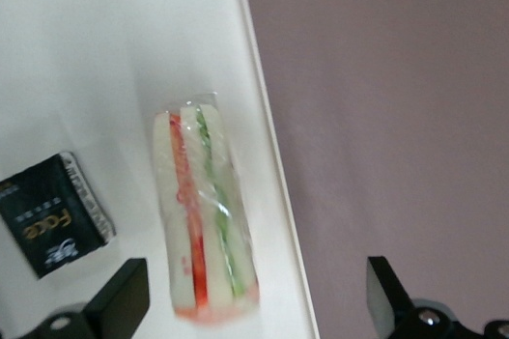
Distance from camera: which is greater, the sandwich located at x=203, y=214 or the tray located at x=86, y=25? The tray.
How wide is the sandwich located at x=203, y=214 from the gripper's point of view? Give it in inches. 1.9 inches.
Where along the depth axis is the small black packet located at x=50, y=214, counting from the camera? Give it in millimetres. 251 millimetres.
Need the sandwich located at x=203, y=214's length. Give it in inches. 5.1 inches.
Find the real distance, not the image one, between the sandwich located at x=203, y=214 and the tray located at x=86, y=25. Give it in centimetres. 17.9 centimetres.
